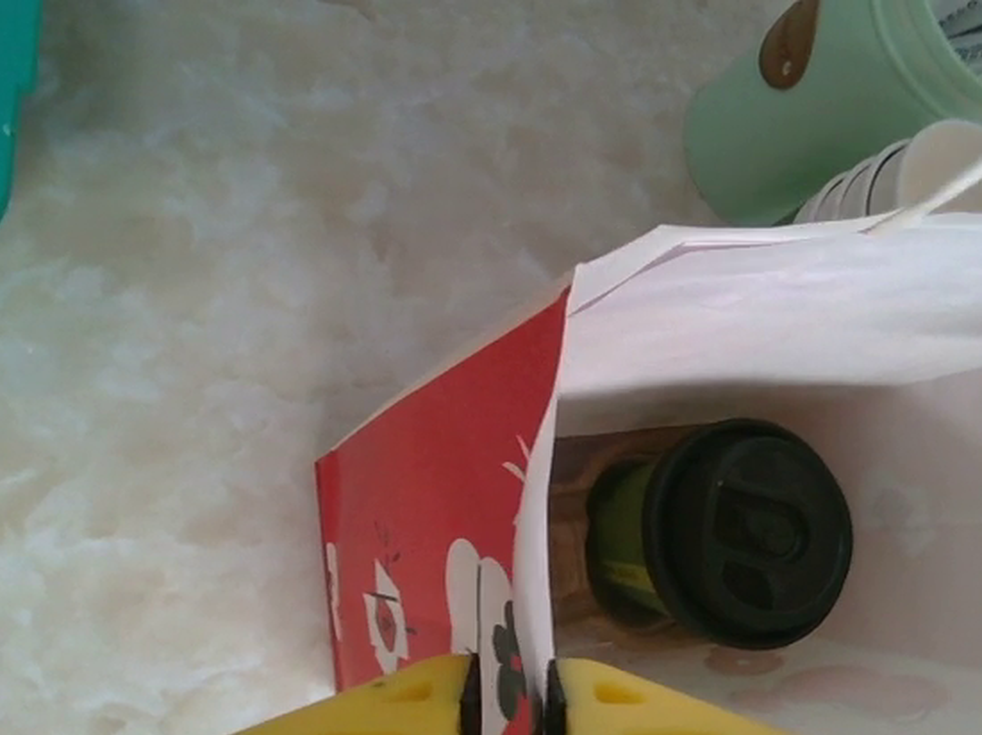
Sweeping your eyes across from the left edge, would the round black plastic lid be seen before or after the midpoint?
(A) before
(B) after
B
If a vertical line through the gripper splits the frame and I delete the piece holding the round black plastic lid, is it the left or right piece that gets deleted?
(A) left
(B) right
B
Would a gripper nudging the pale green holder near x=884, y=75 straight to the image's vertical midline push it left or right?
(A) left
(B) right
A
